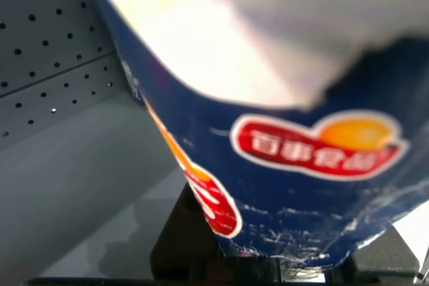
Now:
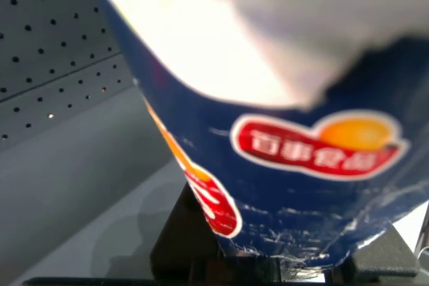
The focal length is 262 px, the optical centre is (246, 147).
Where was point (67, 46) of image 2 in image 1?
[73, 38]
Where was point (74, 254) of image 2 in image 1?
[78, 265]
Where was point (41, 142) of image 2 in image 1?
[44, 140]
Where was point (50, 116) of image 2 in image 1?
[54, 110]
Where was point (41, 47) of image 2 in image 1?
[46, 39]
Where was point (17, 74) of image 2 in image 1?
[19, 68]
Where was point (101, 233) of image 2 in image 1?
[107, 243]
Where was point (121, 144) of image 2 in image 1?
[128, 145]
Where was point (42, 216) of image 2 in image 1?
[45, 223]
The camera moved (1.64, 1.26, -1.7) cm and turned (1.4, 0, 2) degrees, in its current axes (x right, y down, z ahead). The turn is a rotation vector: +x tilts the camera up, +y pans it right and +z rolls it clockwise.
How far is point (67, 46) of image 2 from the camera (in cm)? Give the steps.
Same point in image 1: (73, 38)
Lens distortion: small
With the camera's turn undone = (73, 38) rotated by (-1.4, 0, -2) degrees = (71, 51)
Disparity in y = 51 - 46 = 5 px, too small to triangulate
Estimated depth ≈ 30.3 cm
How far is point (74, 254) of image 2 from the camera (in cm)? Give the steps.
Same point in image 1: (78, 265)
Lens distortion: small
With the camera's turn undone = (78, 265) rotated by (-1.4, 0, -2) degrees = (80, 279)
Disparity in y = 279 - 254 = 25 px
Pixels from centre = 279 - 147 = 132 px
Depth = (focal length * move down - pixels from centre * move ahead) / disparity = (262 * 1.26 - 132 * (-1.7)) / 25 = (330.12 - (-224.4)) / 25 = 554.52 / 25 = 22.2 cm
